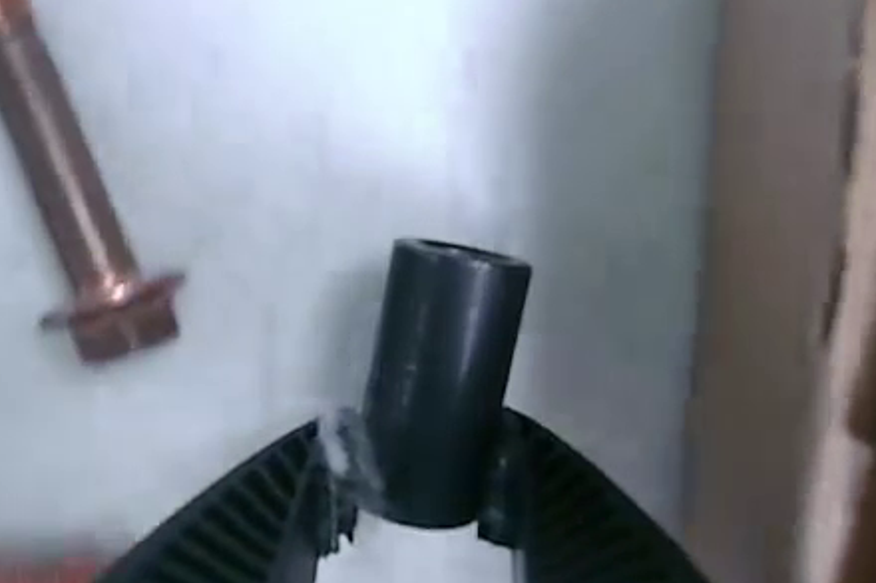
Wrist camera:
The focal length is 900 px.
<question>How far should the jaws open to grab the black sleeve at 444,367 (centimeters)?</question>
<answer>1.8cm</answer>
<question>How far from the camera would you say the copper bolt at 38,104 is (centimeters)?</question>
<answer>12.2cm</answer>
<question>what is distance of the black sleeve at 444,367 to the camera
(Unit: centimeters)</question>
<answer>11.4cm</answer>
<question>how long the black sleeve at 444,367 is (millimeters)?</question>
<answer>37mm</answer>
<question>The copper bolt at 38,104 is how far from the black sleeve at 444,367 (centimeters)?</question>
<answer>6.5cm</answer>
